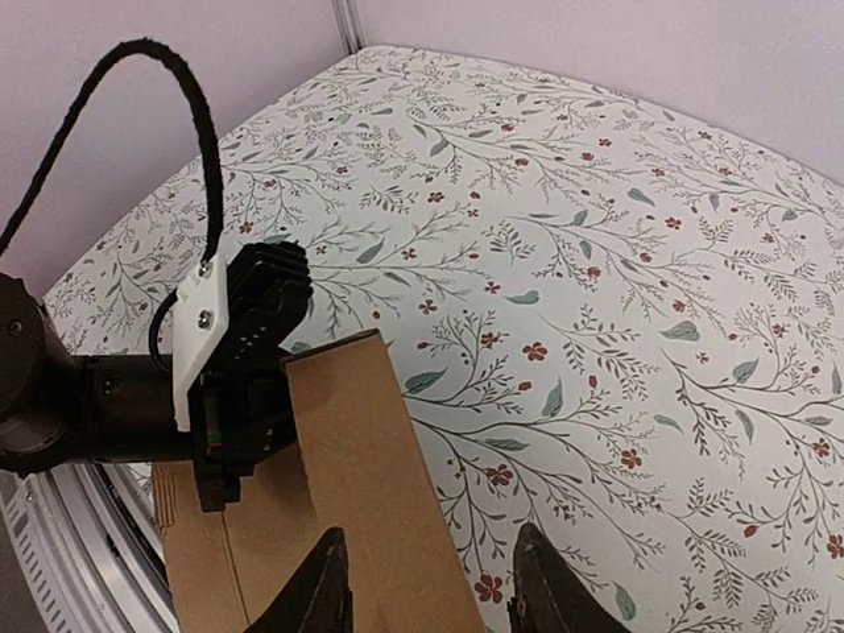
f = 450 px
gap between jaw tips and the floral cover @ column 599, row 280? -> About 30.7 cm.
From the wrist camera view, how far is the cardboard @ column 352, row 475 from the fingertips? -> The cardboard is 8.5 cm away.
